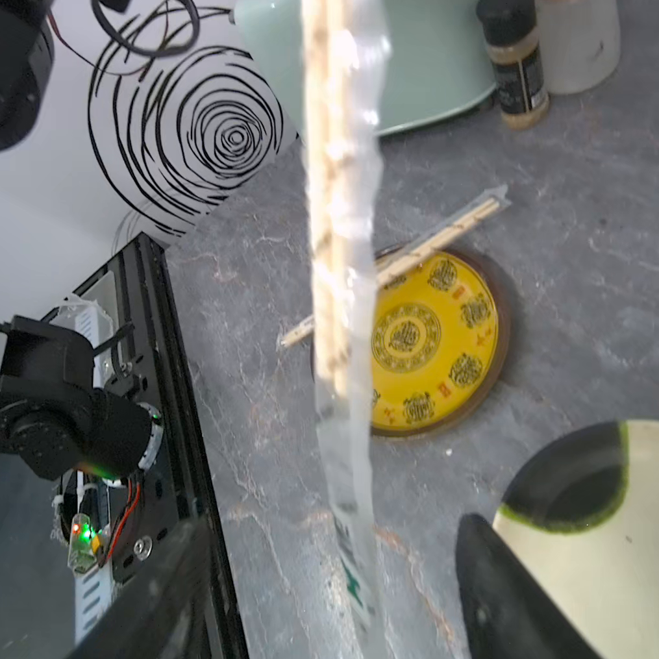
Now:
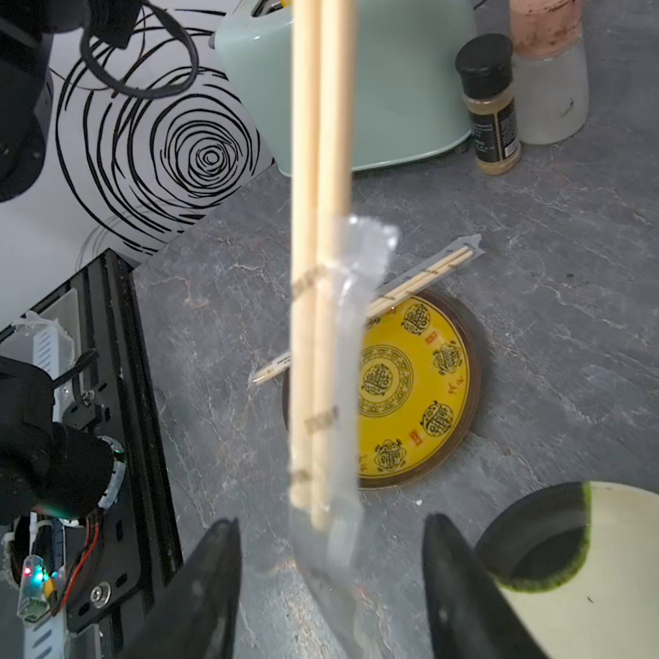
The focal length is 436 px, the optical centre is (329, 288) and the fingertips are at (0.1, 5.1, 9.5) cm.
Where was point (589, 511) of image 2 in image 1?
[626, 449]
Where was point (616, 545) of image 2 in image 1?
[657, 482]
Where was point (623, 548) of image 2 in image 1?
out of view
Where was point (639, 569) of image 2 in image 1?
out of view
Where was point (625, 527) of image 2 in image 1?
out of view
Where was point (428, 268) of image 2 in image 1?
[454, 223]
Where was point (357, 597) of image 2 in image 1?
[387, 546]
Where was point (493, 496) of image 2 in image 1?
[524, 442]
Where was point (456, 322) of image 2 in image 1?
[483, 275]
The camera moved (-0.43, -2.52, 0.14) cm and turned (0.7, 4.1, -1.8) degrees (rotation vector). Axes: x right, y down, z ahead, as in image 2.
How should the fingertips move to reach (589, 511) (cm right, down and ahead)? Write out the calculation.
Match in image 1: (626, 449)
Lens distortion: small, but non-square pixels can throw off triangulation
Depth by eye ~ 23.2 cm
Right of the camera ~ 13.9 cm
Down from the camera ~ 11.1 cm
Offset = (right, down, depth) - fingertips = (13.9, 11.1, 23.2) - (0.1, 5.1, 9.5) = (13.8, 6.0, 13.7) cm
Between the fingers? no
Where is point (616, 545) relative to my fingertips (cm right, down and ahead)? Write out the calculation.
Match in image 1: (657, 482)
Lens distortion: small, but non-square pixels can throw off triangulation
Depth by eye ~ 22.5 cm
Right of the camera ~ 14.9 cm
Down from the camera ~ 12.4 cm
Offset = (right, down, depth) - fingertips = (14.9, 12.4, 22.5) - (0.1, 5.1, 9.5) = (14.8, 7.3, 13.0) cm
Between the fingers? no
